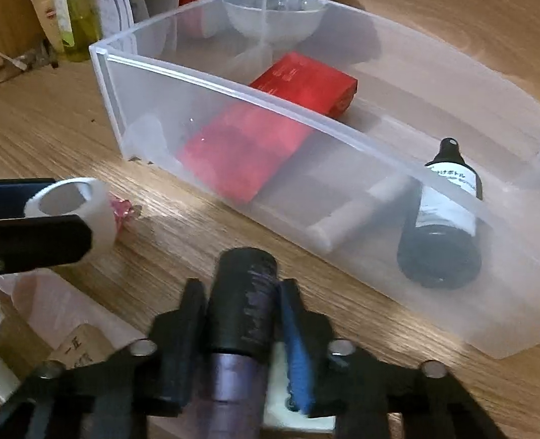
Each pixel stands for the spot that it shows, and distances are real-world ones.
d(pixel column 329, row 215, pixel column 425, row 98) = 153 mm.
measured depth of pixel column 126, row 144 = 169 mm.
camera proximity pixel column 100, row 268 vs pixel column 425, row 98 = Pixel column 100, row 268.
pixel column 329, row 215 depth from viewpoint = 123 mm.
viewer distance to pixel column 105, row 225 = 113 mm.
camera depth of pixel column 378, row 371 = 70 mm.
